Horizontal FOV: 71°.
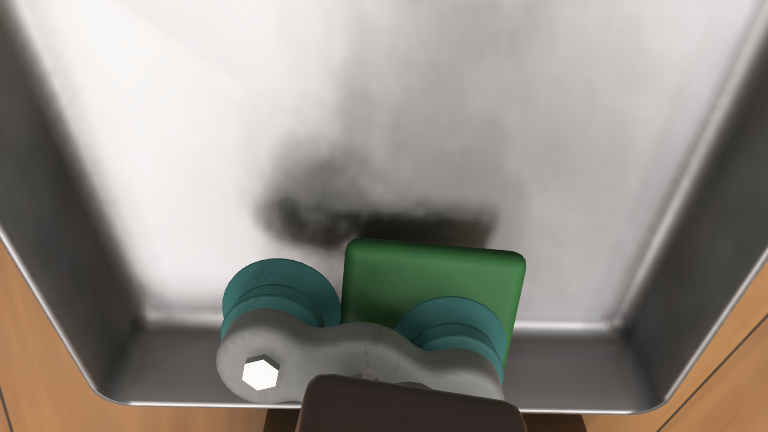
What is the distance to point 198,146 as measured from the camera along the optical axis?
144 millimetres

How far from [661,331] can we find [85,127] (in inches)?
6.99

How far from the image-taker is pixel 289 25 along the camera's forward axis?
0.401 feet

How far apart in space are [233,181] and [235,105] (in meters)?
0.025

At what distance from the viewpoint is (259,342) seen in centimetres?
12.3

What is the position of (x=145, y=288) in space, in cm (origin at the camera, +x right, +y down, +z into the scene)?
(-8.1, 2.5, 18.1)

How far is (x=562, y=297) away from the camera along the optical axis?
0.601ft

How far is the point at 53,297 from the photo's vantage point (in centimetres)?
14.0

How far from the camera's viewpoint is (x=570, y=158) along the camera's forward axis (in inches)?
5.74

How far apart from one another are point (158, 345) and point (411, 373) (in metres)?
0.103

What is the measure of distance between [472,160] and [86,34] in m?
0.099

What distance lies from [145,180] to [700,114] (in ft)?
0.492

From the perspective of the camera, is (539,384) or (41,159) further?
(539,384)

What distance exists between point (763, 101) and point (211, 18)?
0.129 m

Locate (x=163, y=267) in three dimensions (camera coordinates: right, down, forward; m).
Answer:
(-0.072, 0.017, 0.175)

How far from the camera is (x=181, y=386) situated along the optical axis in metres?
0.173

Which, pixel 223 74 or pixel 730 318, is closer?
pixel 223 74

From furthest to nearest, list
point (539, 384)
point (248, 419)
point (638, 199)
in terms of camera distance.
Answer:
point (248, 419) > point (539, 384) > point (638, 199)

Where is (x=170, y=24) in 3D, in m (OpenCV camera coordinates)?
(-0.049, -0.044, 0.122)

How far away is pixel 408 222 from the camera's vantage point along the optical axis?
0.161 m

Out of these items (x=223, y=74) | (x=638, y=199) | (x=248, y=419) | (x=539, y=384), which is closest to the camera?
(x=223, y=74)

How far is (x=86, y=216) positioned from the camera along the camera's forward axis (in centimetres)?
15.5

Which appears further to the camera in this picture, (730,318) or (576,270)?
(730,318)
